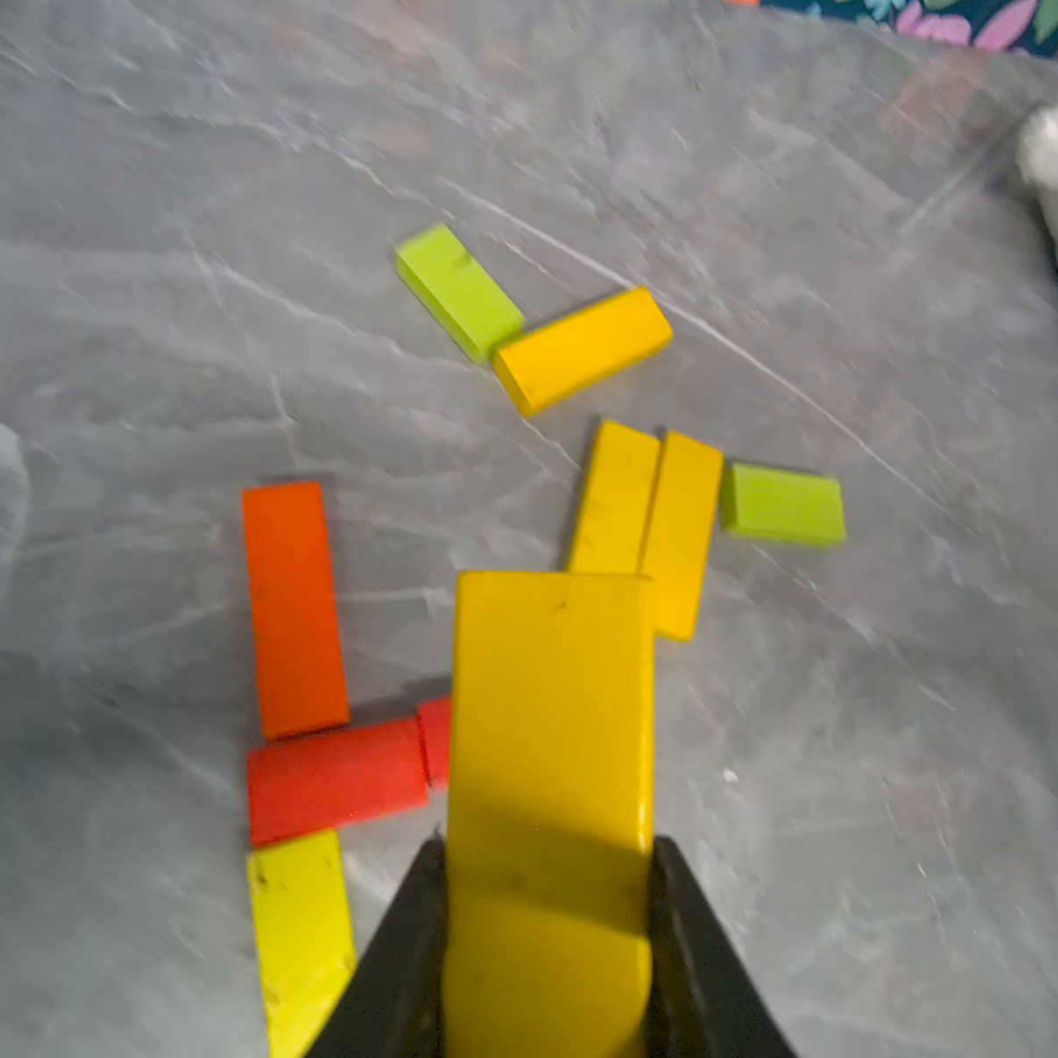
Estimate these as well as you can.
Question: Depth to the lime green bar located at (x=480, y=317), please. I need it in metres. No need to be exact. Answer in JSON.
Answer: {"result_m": 0.28}

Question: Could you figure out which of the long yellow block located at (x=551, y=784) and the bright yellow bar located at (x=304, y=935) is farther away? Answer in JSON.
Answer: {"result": "bright yellow bar"}

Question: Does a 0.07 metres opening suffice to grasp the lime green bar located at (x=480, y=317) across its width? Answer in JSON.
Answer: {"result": true}

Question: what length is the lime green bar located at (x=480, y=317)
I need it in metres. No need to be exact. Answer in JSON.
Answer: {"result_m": 0.06}

